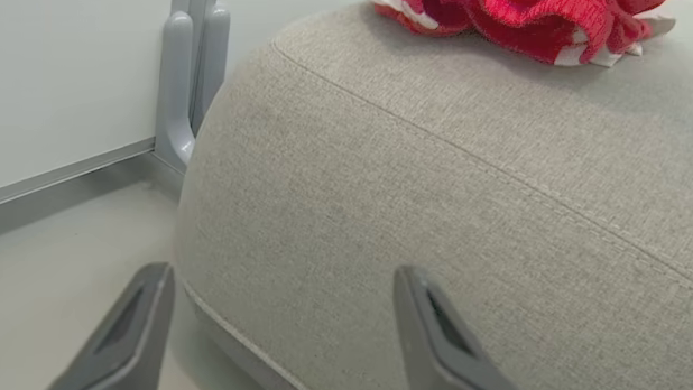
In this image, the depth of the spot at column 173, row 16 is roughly 618mm.
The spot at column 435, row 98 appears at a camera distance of 342mm.
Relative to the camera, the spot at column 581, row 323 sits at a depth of 284mm.
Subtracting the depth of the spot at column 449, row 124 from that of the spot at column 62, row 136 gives 236mm.
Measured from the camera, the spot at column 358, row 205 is 330mm away.
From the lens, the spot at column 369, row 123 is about 336mm away.
